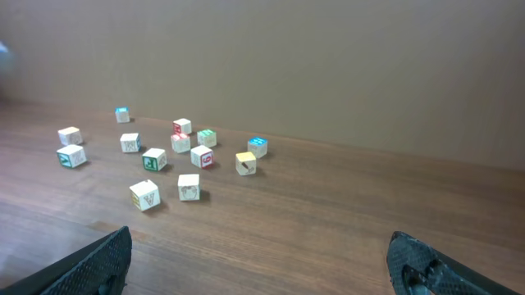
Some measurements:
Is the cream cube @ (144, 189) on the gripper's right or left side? left
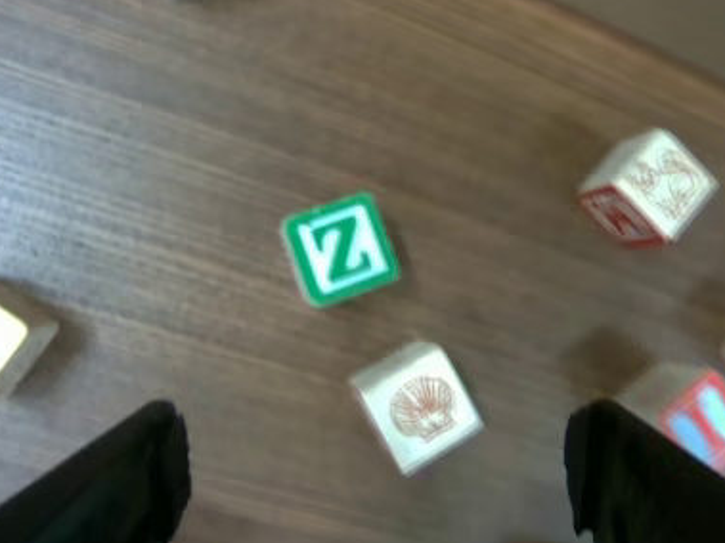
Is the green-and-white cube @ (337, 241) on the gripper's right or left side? left
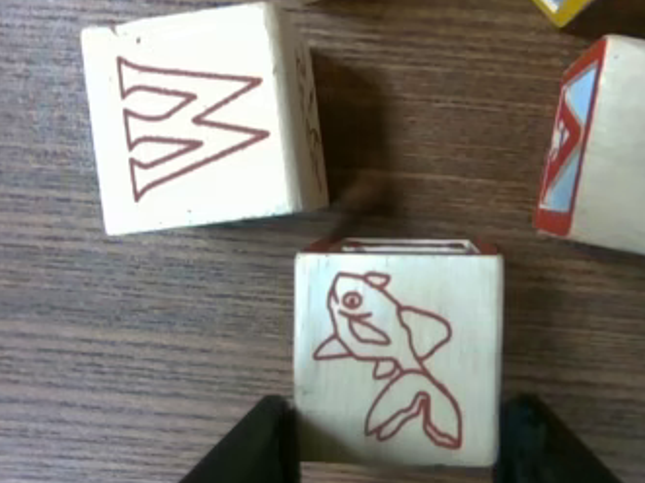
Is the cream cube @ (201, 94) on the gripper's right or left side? left
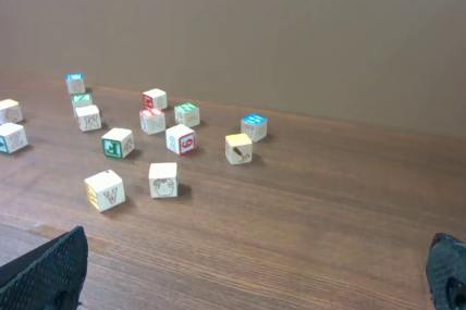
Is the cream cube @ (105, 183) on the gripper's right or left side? left
